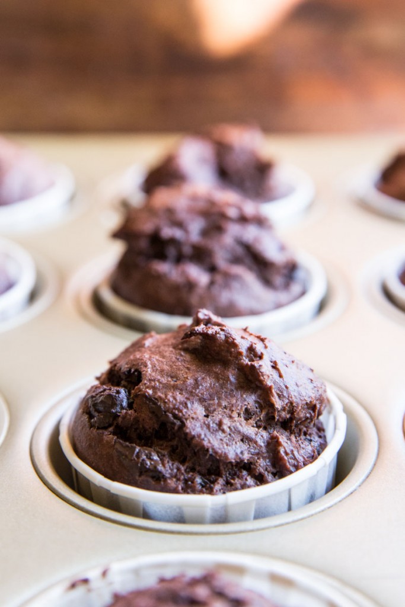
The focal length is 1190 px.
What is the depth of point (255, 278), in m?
0.32
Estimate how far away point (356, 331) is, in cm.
30.3
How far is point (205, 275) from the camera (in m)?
0.31
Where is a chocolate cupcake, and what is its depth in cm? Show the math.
Pixel: (201, 417)
Opposite edges: (63, 427), (340, 407)
Span in pixels = √((340 − 63)² + (427 − 407)²) = 278 px
True span ≈ 5.7 cm
Depth = focal length × true span / span in pixels = 1190 × 5.7 / 278 = 24.4 cm
